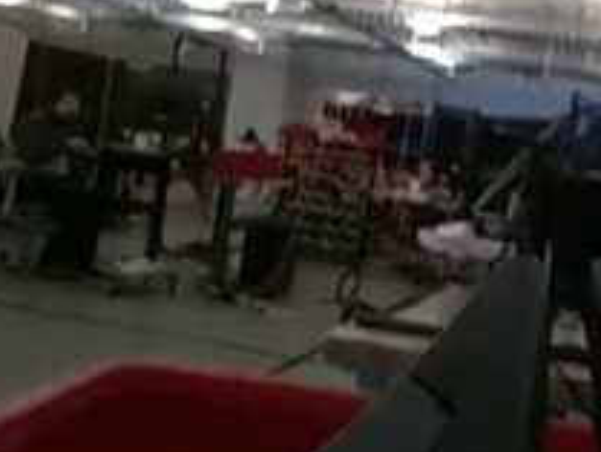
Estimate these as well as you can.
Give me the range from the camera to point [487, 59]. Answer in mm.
5832mm
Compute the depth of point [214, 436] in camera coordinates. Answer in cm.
62cm
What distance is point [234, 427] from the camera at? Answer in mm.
619mm
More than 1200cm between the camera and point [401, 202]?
No
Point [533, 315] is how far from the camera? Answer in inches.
3in
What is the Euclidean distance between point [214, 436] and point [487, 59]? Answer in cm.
549cm
